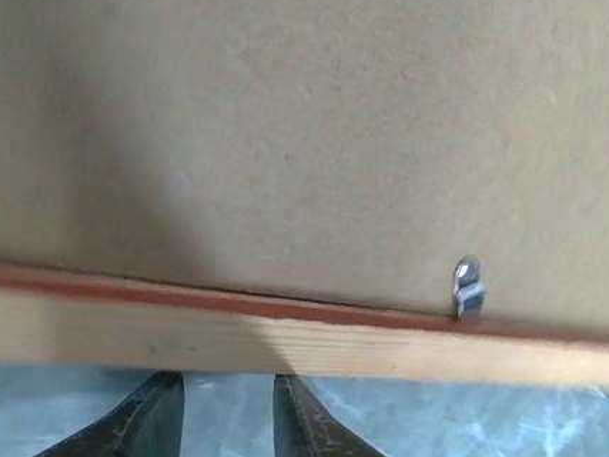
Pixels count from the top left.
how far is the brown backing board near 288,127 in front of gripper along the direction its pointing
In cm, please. The forward distance from the fingertips along the gripper's pointing direction to the brown backing board near 288,127 is 3.3 cm.
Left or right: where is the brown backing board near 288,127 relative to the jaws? Aligning the TCP with the brown backing board near 288,127 requires a shift to the right.
